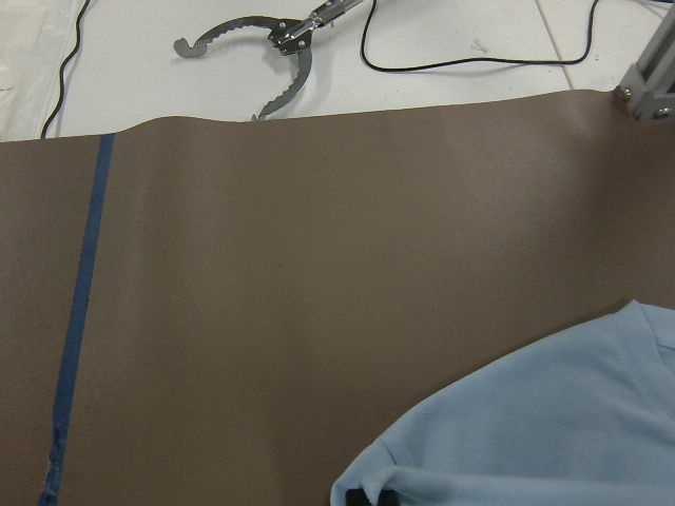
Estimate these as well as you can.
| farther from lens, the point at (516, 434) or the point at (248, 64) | point at (248, 64) |
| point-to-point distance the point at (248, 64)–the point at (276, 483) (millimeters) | 428 |
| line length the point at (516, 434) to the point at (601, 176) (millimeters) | 179 |
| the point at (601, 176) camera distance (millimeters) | 320 |
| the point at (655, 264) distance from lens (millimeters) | 292 |
